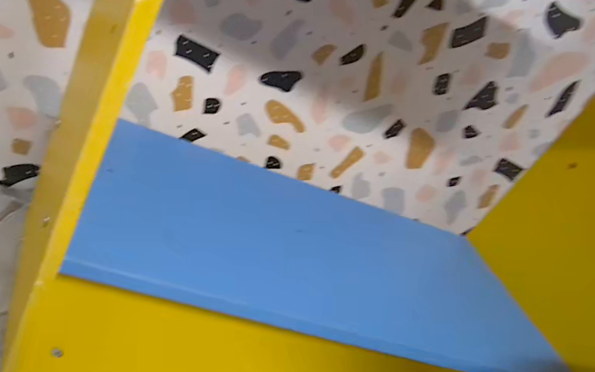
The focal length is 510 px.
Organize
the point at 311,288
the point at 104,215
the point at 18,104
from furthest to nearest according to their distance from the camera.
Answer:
the point at 18,104, the point at 311,288, the point at 104,215

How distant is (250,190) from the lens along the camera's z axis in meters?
0.480

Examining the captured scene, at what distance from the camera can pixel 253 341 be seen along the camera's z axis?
543 mm

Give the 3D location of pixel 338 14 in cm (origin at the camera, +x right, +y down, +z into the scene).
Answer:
(3.4, -16.2, 56.6)

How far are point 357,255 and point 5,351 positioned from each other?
0.316 meters

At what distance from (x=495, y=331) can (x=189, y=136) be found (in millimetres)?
349

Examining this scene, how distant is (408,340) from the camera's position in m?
0.447

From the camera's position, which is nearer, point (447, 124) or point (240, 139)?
point (240, 139)

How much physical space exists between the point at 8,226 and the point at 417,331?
388 mm

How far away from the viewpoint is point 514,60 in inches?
27.40

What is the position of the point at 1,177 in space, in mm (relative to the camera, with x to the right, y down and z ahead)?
(-330, -10, 518)

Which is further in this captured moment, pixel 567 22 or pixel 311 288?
pixel 567 22

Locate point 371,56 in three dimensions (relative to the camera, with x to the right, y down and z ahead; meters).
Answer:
(0.070, -0.130, 0.613)

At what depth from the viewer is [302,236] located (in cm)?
47.4

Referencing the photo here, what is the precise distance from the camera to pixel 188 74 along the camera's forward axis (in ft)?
1.769

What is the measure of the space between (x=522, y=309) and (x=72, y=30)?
0.517m

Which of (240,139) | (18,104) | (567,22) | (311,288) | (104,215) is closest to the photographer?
(104,215)

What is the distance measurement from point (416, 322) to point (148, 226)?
0.796 ft

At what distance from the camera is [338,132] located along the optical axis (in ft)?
2.168

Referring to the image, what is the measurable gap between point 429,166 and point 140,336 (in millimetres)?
449

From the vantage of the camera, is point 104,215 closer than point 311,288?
Yes

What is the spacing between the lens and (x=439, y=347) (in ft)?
1.511

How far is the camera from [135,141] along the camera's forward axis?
1.415 feet
